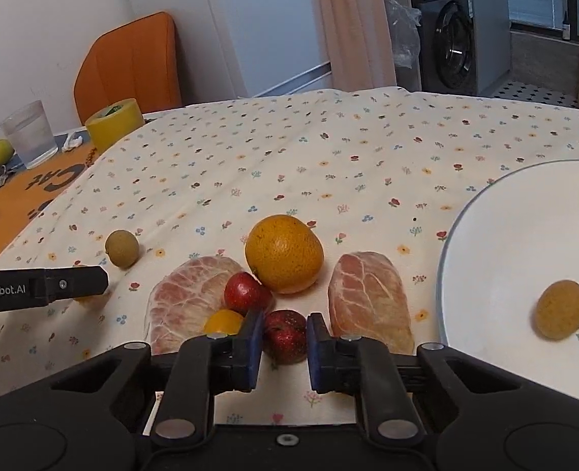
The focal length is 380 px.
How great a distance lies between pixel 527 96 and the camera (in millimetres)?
1917

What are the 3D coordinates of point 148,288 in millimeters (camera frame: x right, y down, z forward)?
(-92, 35, 235)

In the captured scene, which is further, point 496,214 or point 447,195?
point 447,195

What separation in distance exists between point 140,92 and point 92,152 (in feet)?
2.01

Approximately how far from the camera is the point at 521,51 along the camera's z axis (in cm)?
197.4

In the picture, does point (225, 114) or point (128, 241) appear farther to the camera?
point (225, 114)

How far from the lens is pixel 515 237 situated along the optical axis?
173mm

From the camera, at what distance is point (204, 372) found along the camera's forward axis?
7.9 cm

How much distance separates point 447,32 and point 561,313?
1706 millimetres

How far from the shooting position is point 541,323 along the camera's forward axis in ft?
0.46

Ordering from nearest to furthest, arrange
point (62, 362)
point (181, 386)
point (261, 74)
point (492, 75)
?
point (181, 386) → point (62, 362) → point (261, 74) → point (492, 75)

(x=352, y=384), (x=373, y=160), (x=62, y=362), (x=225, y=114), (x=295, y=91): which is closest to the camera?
(x=352, y=384)

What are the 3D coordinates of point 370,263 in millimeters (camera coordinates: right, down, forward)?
(41, 14, 189)

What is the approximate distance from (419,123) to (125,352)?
31.6cm

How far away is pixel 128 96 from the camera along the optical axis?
103.5 cm

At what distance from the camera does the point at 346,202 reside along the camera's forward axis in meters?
0.26

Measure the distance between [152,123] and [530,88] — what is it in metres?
2.48

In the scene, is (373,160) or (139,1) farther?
(139,1)

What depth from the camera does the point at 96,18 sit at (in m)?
1.02

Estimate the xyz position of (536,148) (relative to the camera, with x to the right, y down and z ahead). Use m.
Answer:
(0.209, -0.073, 0.265)

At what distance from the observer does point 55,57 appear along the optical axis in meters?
0.97

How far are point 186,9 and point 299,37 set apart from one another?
0.33 meters

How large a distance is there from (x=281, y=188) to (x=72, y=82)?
1158mm
